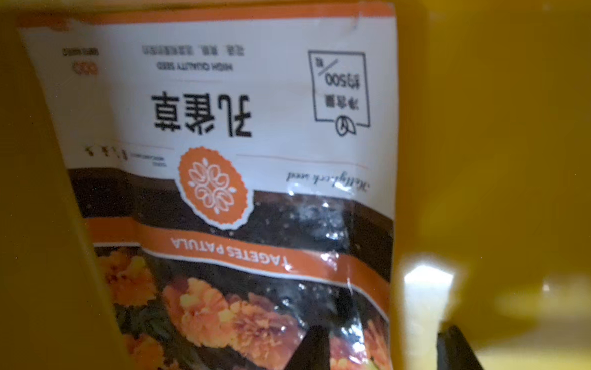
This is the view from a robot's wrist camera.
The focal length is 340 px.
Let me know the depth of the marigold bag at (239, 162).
103 mm
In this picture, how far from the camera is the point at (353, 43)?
79 mm
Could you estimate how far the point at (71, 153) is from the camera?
130 mm
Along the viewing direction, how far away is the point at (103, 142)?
121 mm
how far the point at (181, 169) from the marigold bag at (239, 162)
20 mm
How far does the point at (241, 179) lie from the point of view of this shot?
104 mm
